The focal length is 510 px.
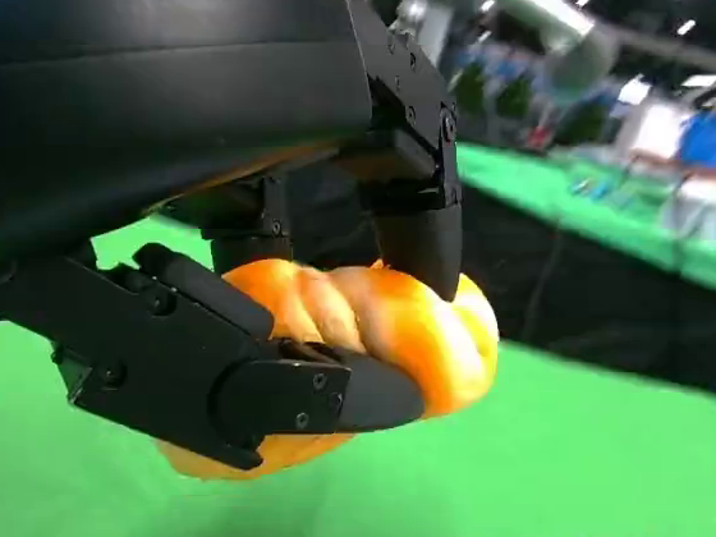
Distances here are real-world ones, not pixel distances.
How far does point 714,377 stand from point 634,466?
0.55m

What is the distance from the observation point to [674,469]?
1.072 feet

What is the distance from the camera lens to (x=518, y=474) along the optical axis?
286 mm

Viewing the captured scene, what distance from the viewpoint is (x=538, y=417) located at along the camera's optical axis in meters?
0.35

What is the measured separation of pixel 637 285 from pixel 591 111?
4.422 ft

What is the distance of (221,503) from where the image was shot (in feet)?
0.73

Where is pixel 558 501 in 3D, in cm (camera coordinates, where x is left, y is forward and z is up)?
(-11.0, 27.1, -13.0)

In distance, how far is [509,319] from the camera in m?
0.78

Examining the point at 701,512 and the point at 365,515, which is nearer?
the point at 365,515

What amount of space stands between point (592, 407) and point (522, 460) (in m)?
0.12

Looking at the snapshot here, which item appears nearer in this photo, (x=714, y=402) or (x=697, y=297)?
(x=714, y=402)

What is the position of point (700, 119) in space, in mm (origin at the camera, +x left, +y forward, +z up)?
(-544, 770, 238)

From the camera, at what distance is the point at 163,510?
0.21 m

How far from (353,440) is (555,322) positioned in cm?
57.1

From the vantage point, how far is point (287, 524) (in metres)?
0.22

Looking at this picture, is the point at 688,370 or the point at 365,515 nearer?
the point at 365,515

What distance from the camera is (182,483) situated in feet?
0.74
